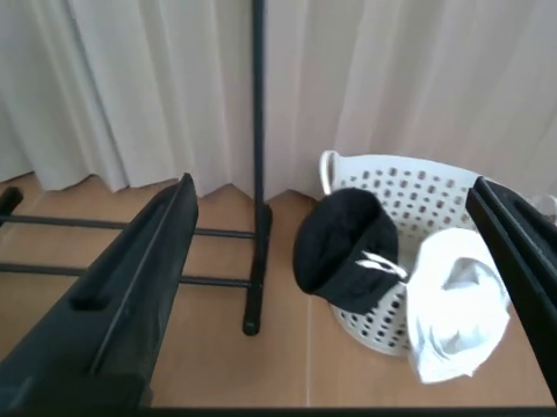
Taking depth into account, what's the distance between the surface at (275, 50) and the surface at (27, 185)?
0.897 m.

Length of the straight line joining the surface at (282, 202) and the surface at (219, 240)?
0.245 m.

What's the distance to the surface at (163, 129) from the camera position?
1.081 m.

Camera-to-surface at (534, 103) range?
0.909 m.

Has the surface at (462, 99) got more than 2 m of space between it and the camera? Return a boolean.
False

